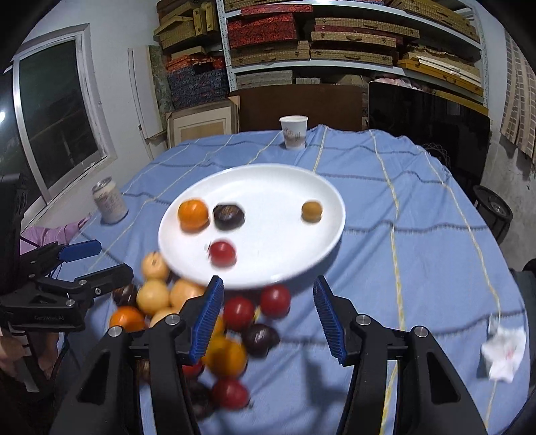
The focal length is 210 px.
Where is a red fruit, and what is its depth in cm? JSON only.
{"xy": [222, 253], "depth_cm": 22.5}
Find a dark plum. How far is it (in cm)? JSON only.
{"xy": [228, 216], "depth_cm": 27.6}
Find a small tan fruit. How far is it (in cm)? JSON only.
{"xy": [312, 211], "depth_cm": 27.1}
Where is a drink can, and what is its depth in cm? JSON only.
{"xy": [110, 200], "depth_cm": 32.8}
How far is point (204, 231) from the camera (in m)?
0.29
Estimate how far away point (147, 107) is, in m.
1.20
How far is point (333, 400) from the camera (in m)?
0.12
